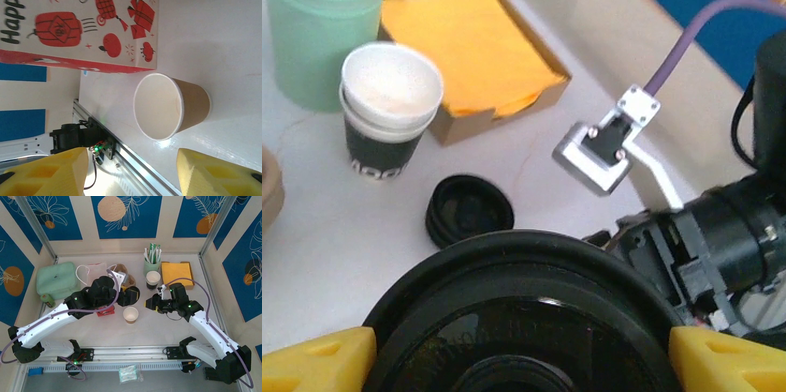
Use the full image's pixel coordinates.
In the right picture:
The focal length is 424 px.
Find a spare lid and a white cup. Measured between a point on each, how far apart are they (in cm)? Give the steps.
Spare lid: pixel (471, 216), depth ≈ 44.7 cm
White cup: pixel (391, 107), depth ≈ 37.4 cm
Difference across the image ≈ 11.9 cm
Depth difference = 44.7 - 37.4 = 7.3 cm
Distance = sqrt(difference across the image^2 + depth difference^2) = sqrt(11.9^2 + 7.3^2) = 14.0 cm
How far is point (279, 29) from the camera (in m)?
0.397
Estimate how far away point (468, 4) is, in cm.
60.1
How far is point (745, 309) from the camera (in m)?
0.567
